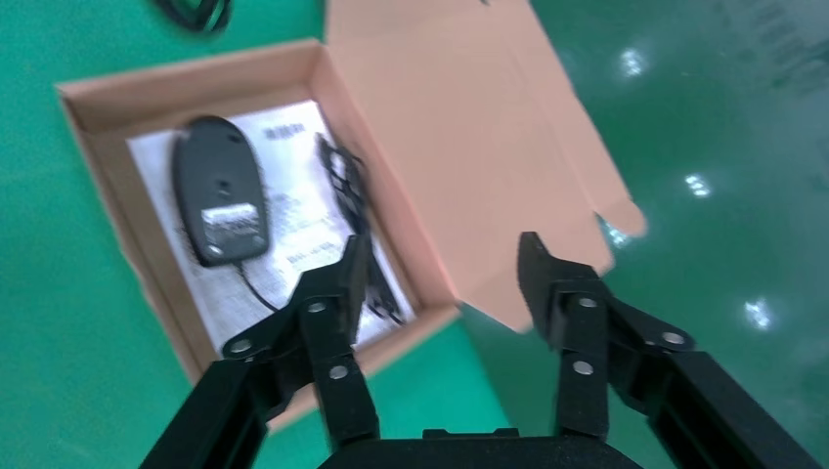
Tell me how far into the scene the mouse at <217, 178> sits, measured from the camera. Approx. 29.5 centimetres.
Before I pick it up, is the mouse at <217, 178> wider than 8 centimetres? No.
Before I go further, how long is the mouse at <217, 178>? Approx. 10.7 centimetres.
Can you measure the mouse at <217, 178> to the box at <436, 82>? Approx. 19.6 centimetres.
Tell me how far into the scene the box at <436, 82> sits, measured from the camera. Approx. 37.0 centimetres.
